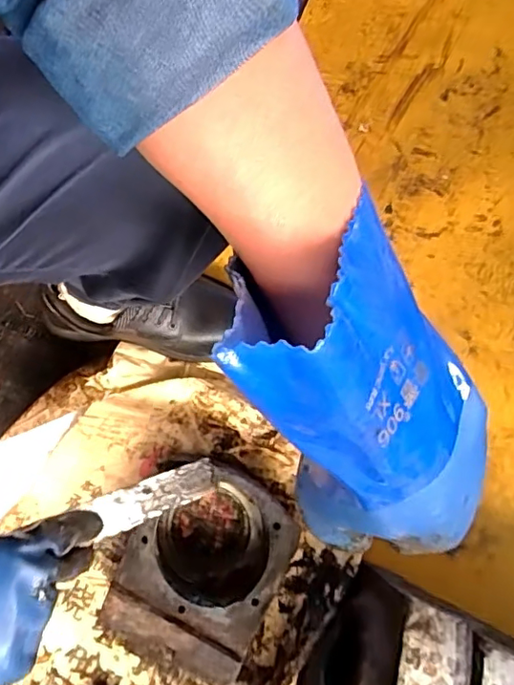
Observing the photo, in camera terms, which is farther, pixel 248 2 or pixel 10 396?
pixel 10 396

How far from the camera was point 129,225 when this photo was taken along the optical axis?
26.9 centimetres

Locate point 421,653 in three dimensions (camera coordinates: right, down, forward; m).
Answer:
(0.128, 0.247, 0.515)

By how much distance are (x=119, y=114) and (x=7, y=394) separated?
54.2cm

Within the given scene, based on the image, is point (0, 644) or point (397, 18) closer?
point (0, 644)

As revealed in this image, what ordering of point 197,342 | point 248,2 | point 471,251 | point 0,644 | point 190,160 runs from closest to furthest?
point 248,2 → point 190,160 → point 0,644 → point 197,342 → point 471,251

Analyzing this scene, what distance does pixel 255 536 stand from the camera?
2.096 ft

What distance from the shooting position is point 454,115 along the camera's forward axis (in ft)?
2.431

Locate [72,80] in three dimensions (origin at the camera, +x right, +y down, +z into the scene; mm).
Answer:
(-70, -99, 186)

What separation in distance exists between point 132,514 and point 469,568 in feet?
1.296

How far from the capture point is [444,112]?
2.430 ft

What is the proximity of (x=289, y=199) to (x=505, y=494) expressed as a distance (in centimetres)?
61.5

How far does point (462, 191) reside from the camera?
2.418 ft

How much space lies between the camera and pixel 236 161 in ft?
0.623

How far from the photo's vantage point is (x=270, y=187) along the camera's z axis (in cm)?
19.8

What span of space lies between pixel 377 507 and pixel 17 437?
46.6 centimetres

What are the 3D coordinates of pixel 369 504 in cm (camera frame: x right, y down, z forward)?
(4.5, 6.6, 25.3)

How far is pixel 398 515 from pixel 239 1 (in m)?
0.218

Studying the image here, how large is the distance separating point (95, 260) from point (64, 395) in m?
0.346

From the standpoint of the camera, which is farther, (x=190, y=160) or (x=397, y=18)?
(x=397, y=18)

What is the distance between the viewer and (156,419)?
64.2 centimetres

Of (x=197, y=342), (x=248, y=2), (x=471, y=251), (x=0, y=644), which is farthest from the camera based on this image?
(x=471, y=251)

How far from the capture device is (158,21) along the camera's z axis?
16.5 cm
